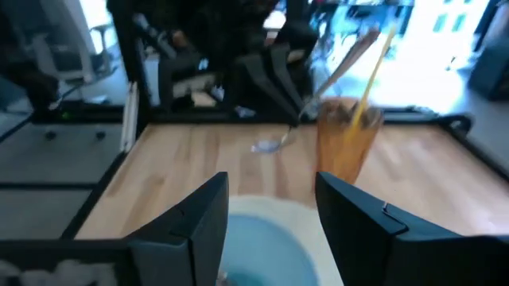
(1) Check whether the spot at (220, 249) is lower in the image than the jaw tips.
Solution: yes
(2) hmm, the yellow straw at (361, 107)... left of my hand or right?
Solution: right
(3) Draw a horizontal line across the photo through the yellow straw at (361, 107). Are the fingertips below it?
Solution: yes
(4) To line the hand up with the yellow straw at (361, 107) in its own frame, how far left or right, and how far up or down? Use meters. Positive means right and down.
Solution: (0.145, 0.029)
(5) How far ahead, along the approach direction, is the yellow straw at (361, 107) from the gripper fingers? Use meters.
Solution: 0.271
